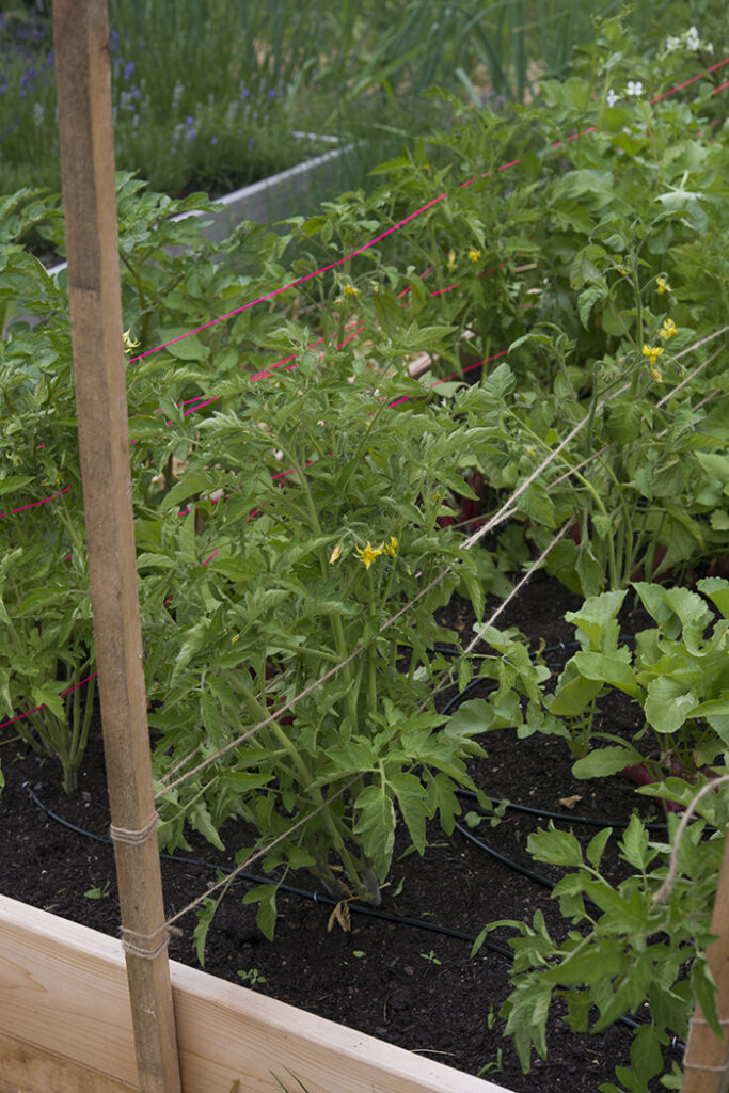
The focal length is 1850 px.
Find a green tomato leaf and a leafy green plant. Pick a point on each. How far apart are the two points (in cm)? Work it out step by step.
Green tomato leaf: pixel (376, 826), depth: about 184.2 cm
Leafy green plant: pixel (310, 620), depth: about 196.5 cm
Gap across the image: about 21.2 cm
Depth gap = 196.5 - 184.2 = 12.3 cm
Straight-line distance = sqrt(gap across the image^2 + depth gap^2) = sqrt(21.2^2 + 12.3^2) = 24.5 cm
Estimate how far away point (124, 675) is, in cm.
178.9
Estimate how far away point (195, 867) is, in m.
2.32
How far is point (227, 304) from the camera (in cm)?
257.8
